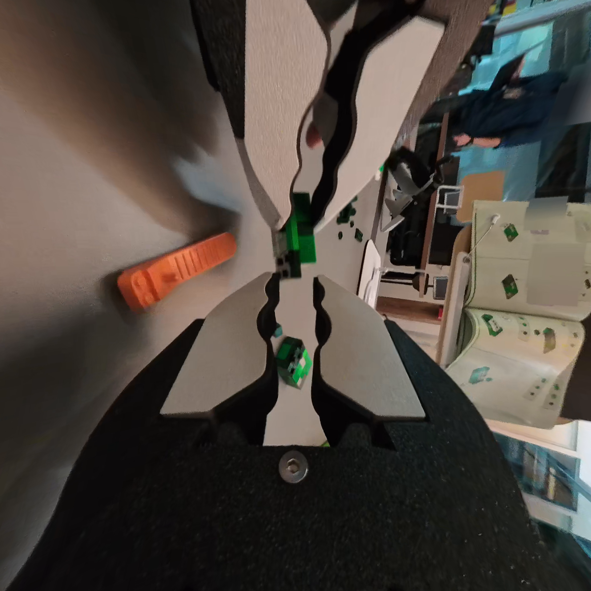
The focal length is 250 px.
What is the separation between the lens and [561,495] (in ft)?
8.962

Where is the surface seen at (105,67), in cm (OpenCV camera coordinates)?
(-7.2, -8.6, 9.4)

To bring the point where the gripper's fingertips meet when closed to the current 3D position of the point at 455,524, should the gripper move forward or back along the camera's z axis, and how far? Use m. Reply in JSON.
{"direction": "back", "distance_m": 0.101}

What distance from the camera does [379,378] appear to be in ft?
0.236

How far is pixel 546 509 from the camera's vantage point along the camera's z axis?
2.664 m

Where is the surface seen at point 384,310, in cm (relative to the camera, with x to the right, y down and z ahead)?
(89.8, 15.0, 249.8)

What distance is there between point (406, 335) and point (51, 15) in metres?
0.157

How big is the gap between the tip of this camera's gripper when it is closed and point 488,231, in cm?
43.2

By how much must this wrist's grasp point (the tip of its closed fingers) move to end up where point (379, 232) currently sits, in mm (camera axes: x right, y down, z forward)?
(193, -135, 425)

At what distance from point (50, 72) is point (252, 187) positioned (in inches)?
2.86

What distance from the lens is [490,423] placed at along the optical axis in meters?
3.003

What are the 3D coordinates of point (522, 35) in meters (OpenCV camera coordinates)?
(3.467, -3.970, 3.792)

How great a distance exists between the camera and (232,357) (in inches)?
3.07

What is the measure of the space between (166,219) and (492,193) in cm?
211.5

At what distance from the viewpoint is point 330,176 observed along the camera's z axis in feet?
0.383

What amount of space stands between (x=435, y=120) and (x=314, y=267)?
3299 millimetres

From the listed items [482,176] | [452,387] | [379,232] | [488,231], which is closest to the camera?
[452,387]

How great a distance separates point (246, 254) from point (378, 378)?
0.438ft

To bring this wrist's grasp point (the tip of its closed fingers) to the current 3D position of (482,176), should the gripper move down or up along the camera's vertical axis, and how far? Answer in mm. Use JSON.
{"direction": "up", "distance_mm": 790}

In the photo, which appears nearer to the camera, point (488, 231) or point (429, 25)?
point (429, 25)

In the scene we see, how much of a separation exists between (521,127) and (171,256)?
132.48 inches

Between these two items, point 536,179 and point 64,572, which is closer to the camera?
point 64,572

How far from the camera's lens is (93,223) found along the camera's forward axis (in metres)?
0.097

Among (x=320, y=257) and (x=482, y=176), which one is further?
(x=482, y=176)

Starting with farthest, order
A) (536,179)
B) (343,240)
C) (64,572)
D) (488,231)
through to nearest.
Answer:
(536,179), (488,231), (343,240), (64,572)

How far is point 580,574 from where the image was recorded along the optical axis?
3.088 m

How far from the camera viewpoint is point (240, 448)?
52 mm
